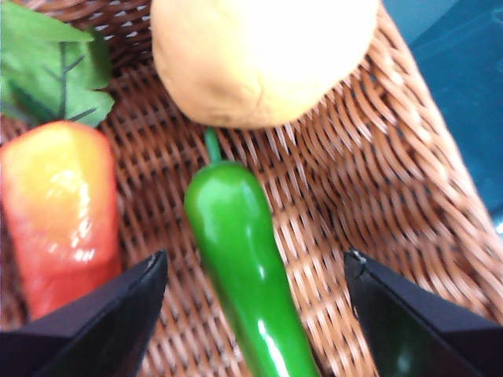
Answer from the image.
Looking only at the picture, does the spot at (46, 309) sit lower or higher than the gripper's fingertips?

lower

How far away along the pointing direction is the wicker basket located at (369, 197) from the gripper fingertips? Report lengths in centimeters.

2.2

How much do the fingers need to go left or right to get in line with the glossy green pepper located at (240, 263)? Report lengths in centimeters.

left by 0.6

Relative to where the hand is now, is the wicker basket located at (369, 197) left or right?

right

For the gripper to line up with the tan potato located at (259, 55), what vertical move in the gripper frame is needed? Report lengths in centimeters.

up by 7.2

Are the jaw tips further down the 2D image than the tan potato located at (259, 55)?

yes

